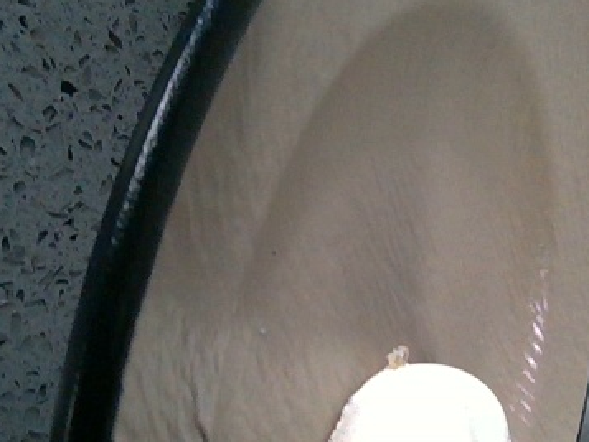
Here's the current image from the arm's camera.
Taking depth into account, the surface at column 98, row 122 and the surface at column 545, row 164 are 14 centimeters apart.
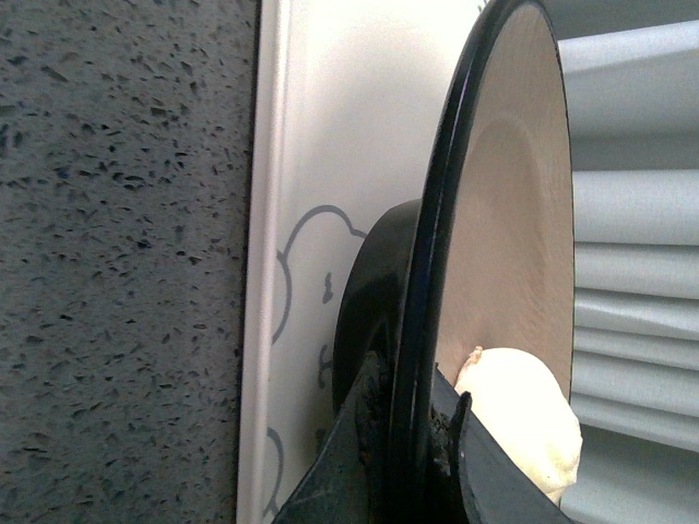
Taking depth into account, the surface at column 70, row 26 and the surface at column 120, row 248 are 4 centimeters apart.
